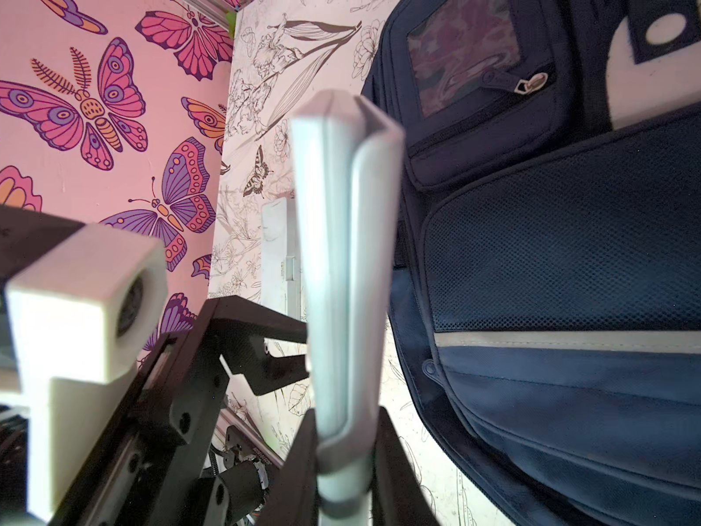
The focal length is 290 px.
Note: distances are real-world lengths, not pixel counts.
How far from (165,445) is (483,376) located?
0.181 m

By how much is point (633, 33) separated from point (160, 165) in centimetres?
67.4

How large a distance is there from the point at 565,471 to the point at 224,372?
7.94 inches

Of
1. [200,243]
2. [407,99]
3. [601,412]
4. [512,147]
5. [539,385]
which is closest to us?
[601,412]

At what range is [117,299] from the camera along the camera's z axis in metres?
0.072

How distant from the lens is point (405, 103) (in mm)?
265

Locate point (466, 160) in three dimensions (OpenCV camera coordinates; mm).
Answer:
(86, -72, 221)

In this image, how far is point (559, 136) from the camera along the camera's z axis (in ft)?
0.608

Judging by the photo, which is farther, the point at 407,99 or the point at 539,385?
the point at 407,99

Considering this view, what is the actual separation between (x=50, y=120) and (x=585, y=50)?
0.676 metres

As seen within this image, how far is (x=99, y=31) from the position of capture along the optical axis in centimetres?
47.7

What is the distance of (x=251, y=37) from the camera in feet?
1.760

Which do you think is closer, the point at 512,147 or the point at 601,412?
the point at 601,412

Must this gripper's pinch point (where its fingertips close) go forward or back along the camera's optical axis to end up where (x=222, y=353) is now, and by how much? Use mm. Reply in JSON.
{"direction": "forward", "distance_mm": 74}

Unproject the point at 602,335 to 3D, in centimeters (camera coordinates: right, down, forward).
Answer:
(12.8, 3.4, 15.5)

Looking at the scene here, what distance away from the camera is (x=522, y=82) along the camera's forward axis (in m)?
0.201

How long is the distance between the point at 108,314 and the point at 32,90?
61.3 cm

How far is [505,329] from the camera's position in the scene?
0.618 feet

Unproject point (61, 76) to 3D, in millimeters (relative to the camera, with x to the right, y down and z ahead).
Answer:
(-458, -278, 452)

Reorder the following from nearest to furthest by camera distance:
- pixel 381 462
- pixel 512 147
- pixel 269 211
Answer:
1. pixel 381 462
2. pixel 512 147
3. pixel 269 211

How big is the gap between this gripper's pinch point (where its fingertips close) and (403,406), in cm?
25.0

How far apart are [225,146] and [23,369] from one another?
593mm

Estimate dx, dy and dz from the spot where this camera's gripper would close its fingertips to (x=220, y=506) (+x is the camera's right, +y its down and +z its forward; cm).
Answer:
(-5.9, 6.0, 4.6)

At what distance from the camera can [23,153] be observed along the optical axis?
17.05 inches

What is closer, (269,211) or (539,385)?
(539,385)

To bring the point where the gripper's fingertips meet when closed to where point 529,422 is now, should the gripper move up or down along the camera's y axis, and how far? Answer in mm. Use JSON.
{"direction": "down", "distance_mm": 39}

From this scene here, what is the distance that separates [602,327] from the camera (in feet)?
0.508
